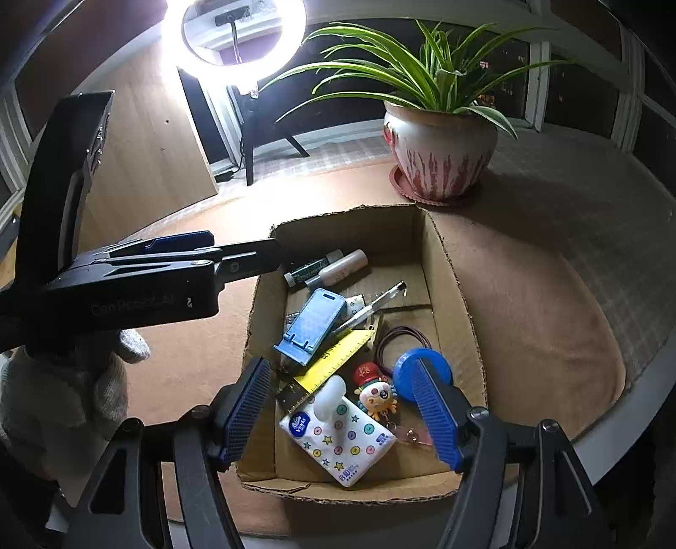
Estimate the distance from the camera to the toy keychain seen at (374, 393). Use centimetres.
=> Its depth is about 19.4 cm.
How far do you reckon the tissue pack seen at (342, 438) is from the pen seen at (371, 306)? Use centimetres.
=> Straight line: 12.3 cm.
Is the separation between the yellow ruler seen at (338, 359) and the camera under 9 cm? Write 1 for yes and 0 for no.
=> 0
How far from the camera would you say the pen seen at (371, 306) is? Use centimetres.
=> 24.4 cm.
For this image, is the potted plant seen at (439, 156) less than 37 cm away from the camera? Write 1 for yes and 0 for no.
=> 1
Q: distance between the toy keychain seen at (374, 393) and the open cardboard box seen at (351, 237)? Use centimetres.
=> That's roughly 16.7 cm.
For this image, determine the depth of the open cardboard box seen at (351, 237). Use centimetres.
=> That's 28.4 cm.
